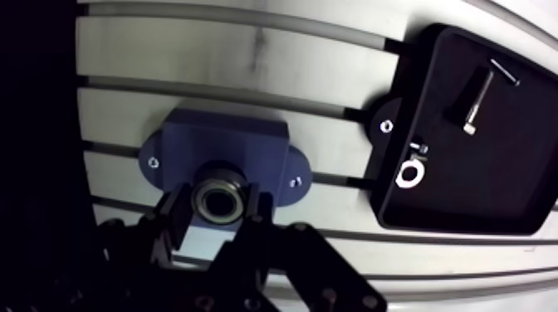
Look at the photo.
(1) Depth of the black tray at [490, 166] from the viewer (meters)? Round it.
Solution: roughly 0.22 metres
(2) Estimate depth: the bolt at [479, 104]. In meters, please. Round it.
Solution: roughly 0.18 metres
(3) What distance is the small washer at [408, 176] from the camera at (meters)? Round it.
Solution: roughly 0.22 metres
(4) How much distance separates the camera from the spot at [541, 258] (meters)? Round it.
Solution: roughly 0.29 metres
